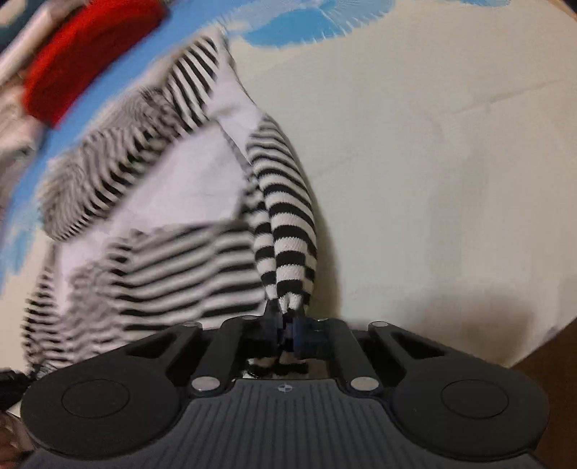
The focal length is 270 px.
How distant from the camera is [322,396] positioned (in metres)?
0.054

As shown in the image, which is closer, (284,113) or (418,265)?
(418,265)

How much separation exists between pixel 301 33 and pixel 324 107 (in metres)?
0.168

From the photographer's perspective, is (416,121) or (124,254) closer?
(416,121)

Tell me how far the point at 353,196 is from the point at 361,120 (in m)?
0.076

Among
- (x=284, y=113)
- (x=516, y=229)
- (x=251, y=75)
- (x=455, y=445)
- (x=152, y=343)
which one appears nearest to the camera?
(x=455, y=445)

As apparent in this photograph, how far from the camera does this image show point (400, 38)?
0.751 ft

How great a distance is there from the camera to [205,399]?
0.167 ft

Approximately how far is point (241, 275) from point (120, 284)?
0.451ft

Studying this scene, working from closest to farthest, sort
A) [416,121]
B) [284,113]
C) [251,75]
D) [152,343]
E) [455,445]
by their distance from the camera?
1. [455,445]
2. [152,343]
3. [416,121]
4. [284,113]
5. [251,75]

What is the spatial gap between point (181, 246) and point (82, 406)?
20.2cm

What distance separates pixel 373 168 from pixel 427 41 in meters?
0.202

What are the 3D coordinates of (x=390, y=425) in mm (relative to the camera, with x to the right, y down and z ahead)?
(21, 37, 43)

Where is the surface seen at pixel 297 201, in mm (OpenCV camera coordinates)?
(6, -26, 162)

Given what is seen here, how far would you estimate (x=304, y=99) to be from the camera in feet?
0.794

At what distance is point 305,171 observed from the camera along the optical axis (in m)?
0.216

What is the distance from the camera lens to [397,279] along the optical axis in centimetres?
16.9

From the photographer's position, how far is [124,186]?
28.8 centimetres

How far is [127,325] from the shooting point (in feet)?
0.710

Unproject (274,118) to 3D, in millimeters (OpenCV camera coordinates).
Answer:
(-12, -123, 247)

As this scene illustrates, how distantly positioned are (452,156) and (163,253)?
0.266 m

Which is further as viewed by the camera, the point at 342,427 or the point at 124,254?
the point at 124,254

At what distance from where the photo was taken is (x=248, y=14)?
36.2 cm
